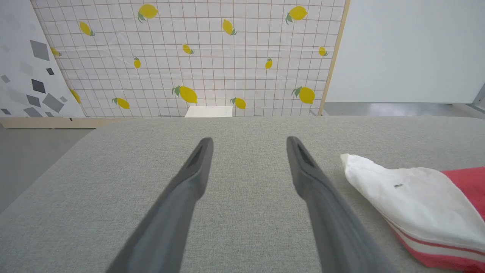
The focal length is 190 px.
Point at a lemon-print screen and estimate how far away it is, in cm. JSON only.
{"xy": [197, 57], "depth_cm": 81.7}
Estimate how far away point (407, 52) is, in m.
0.99
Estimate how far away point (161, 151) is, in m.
0.32
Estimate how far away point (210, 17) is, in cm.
73.3
